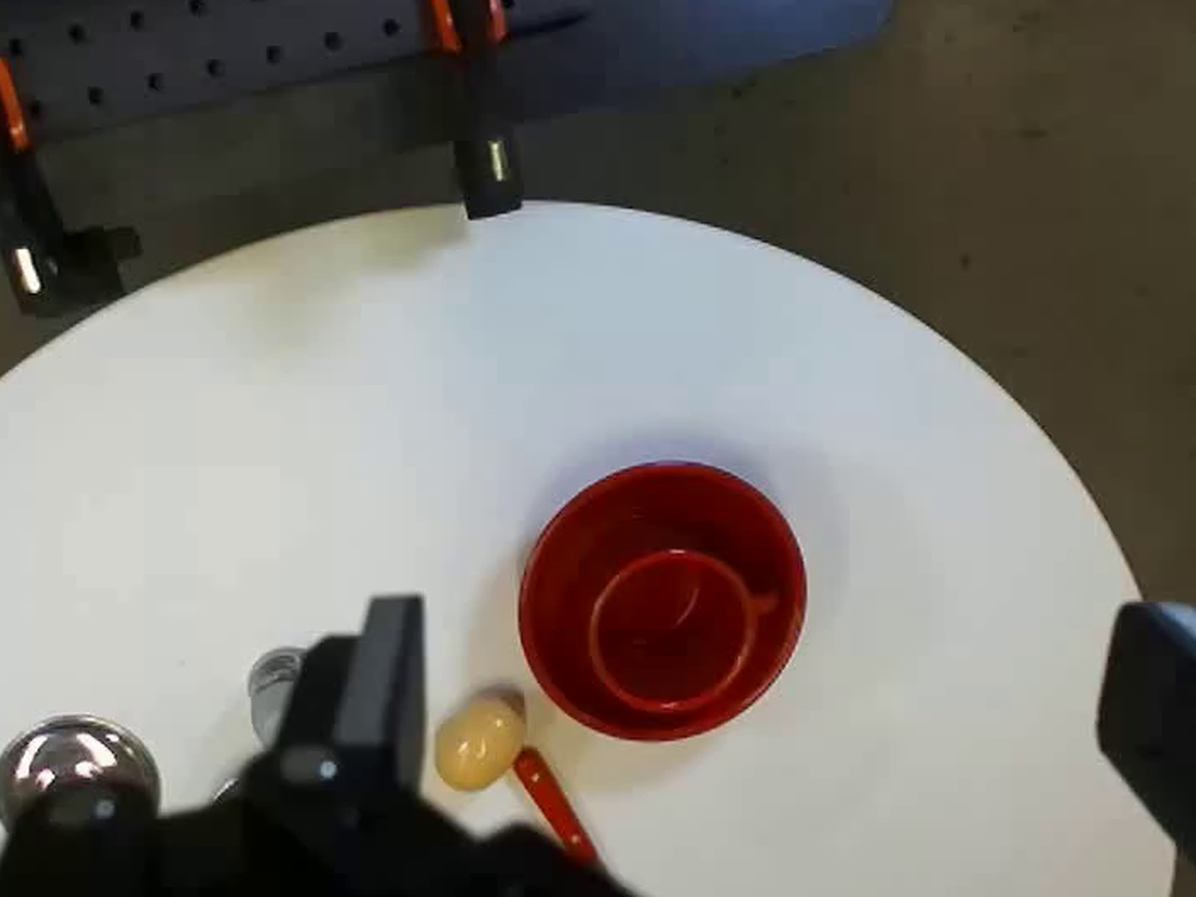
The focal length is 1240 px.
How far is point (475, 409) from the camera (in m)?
0.695
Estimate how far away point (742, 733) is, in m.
0.767
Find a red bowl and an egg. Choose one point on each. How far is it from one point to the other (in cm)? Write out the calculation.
Red bowl: pixel (569, 575), depth ≈ 66.3 cm
Egg: pixel (479, 743), depth ≈ 69.3 cm
Offset in the image plane ≈ 10.7 cm
Depth offset = 69.3 - 66.3 = 3.0 cm
Distance = √(offset in the image plane² + depth offset²) = √(10.7² + 3.0²) = 11.1 cm
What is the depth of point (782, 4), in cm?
56.5
